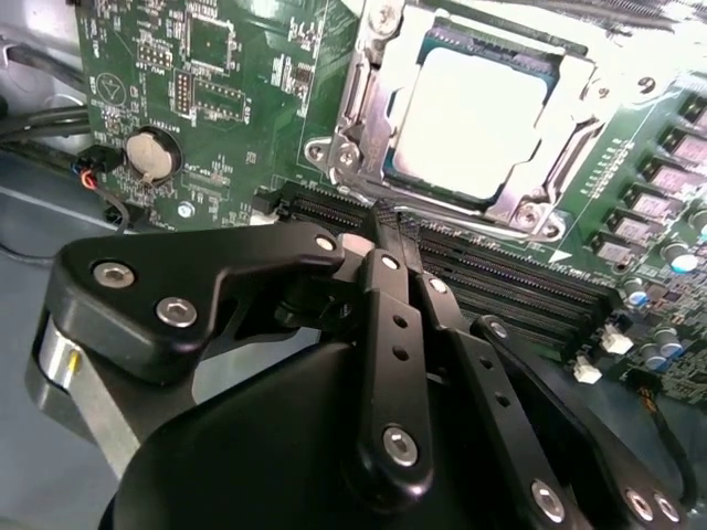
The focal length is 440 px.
Between the socket at (333, 155) and the surface at (319, 141), what's the distance? Measure in centimeters. Number only.
0.8
Give the depth of the surface at (555, 322) relative to the camera. Measure in centimeters. Number only.
18.8
The surface at (502, 303) is further than the surface at (594, 78) by how much? Measure in centimeters. Number only.
5.9
